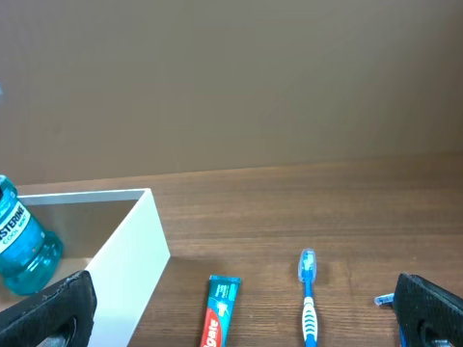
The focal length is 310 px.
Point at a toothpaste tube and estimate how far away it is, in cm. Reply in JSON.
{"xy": [224, 284], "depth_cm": 33.6}
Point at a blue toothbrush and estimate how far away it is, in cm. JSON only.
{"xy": [308, 255], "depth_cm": 34.4}
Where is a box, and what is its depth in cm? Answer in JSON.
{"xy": [104, 223], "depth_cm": 38.7}
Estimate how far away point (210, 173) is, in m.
0.625
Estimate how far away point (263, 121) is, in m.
0.588
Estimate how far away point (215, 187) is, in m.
0.570
